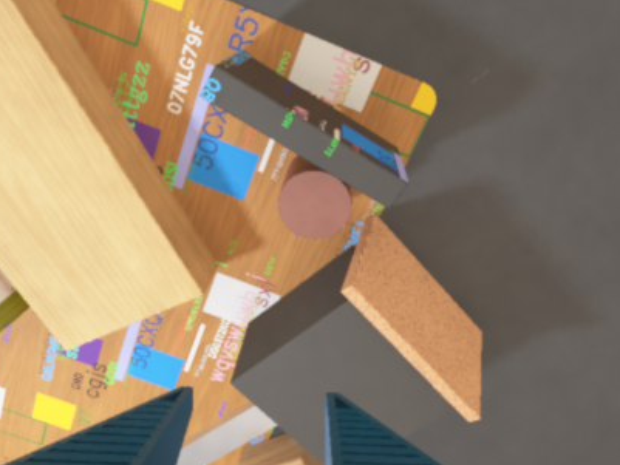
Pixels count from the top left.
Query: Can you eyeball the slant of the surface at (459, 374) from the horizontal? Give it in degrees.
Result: Roughly 74 deg
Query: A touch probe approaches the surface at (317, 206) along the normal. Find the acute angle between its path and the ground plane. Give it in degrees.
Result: Roughly 90 deg
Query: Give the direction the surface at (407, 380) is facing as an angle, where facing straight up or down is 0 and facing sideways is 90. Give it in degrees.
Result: Roughly 0 deg
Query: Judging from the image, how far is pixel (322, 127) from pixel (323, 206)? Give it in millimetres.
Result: Roughly 51 millimeters
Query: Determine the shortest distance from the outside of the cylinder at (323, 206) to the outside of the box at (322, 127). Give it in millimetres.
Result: Roughly 6 millimeters
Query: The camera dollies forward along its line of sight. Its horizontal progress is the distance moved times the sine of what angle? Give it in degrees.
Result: Roughly 26 deg
